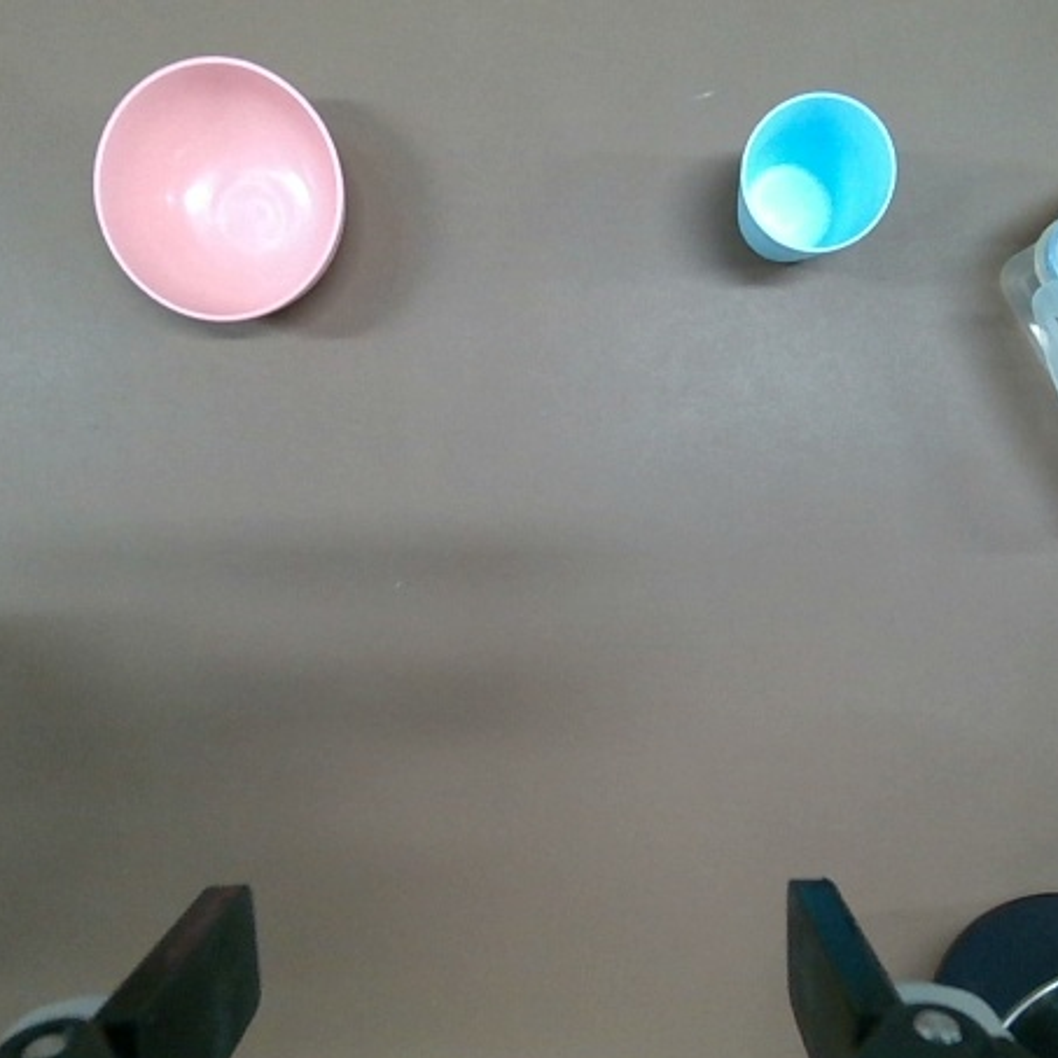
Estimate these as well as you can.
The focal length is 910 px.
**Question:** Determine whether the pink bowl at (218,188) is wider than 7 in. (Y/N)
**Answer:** N

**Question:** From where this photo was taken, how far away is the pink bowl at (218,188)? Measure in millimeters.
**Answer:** 514 mm

